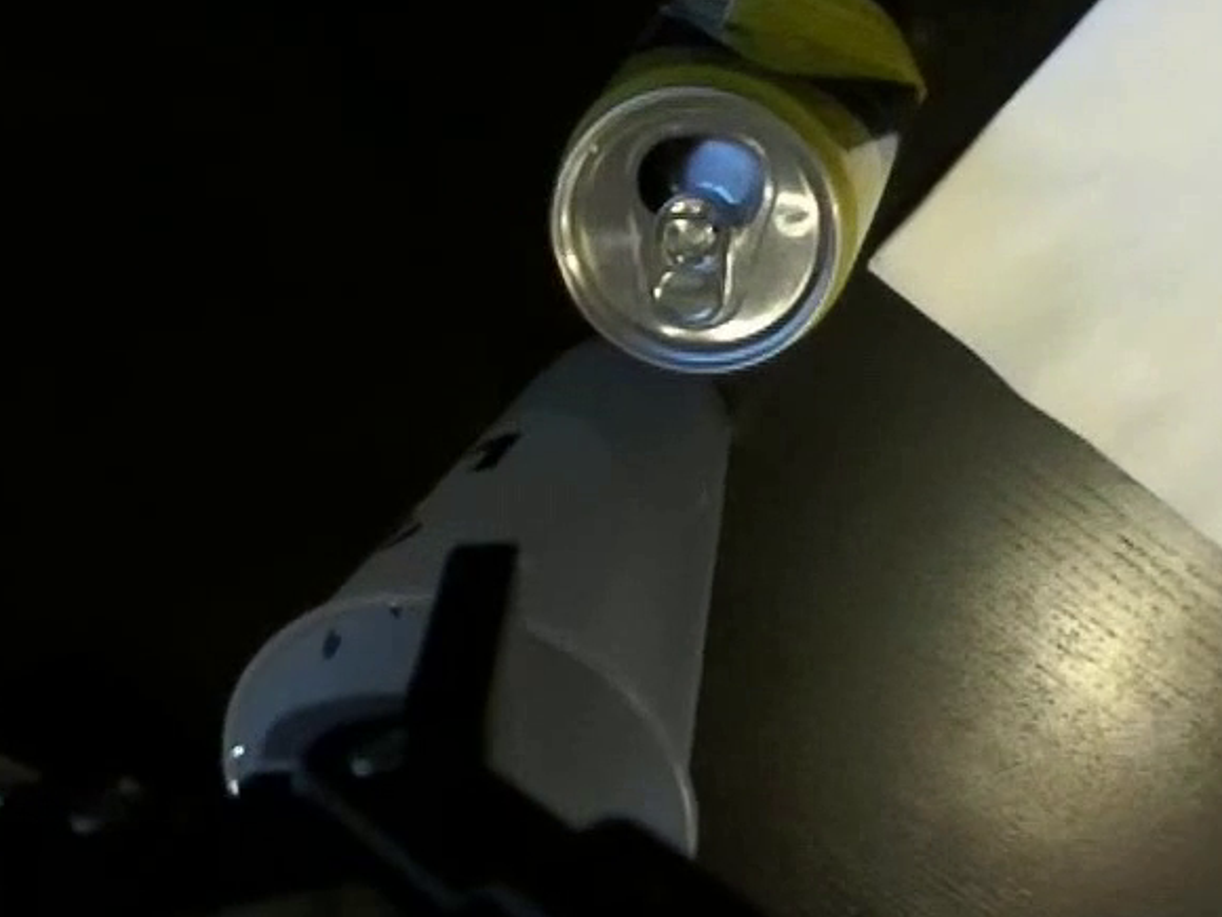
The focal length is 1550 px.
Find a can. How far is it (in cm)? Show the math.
Position in the image: (734, 144)
Edge pixels: (588, 110), (868, 222)
Span in the image = √((868 - 588)² + (222 - 110)²) = 302 px
Actual span ≈ 5.7 cm
Distance = focal length · actual span / span in the image = 1550 · 5.7 / 302 = 29.3 cm
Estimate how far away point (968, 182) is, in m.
0.408
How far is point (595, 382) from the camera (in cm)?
41.9
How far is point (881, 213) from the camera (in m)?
0.417
